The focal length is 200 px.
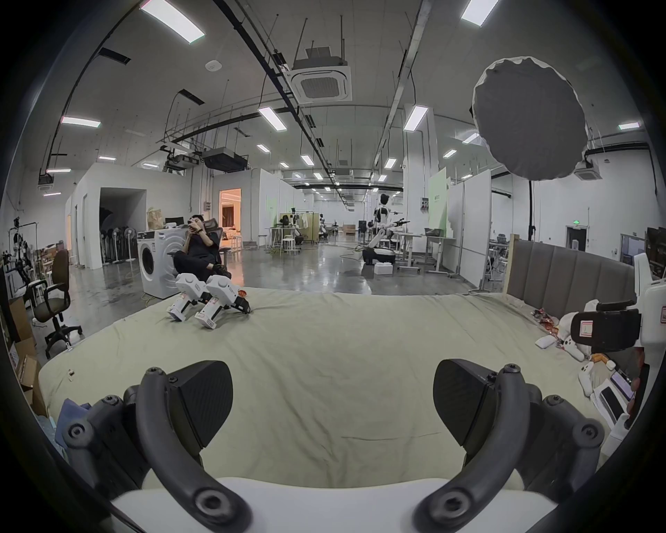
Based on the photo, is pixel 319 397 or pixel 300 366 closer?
pixel 319 397

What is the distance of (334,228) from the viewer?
672.5 cm

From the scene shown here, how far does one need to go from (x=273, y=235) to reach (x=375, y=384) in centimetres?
662.5

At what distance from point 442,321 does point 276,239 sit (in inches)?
243.90

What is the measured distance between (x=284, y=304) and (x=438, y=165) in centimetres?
654.1

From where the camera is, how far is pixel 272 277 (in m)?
3.236

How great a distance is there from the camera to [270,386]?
377 millimetres

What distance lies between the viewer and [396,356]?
1.628 ft

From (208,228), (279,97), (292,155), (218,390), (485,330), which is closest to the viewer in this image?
(218,390)

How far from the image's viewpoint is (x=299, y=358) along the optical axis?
1.606ft

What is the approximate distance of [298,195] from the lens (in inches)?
278.18

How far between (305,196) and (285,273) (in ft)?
14.931

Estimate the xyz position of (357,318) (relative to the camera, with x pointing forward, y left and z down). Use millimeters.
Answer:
(740, -94, 199)

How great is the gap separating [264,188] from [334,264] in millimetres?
4120

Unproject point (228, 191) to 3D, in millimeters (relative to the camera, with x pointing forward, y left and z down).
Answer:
(6297, 3916, -2811)

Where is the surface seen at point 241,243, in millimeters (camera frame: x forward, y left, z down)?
(6347, 3213, -821)

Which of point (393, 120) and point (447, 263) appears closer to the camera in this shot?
point (447, 263)

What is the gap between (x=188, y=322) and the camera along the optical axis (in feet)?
1.985

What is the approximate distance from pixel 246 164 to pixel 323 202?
10.815 ft

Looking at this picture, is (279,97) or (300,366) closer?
(300,366)

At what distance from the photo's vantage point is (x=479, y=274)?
2351mm

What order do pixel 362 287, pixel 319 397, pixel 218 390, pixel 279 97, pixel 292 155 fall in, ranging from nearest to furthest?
pixel 218 390 → pixel 319 397 → pixel 362 287 → pixel 279 97 → pixel 292 155

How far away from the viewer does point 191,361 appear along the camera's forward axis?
1.325ft
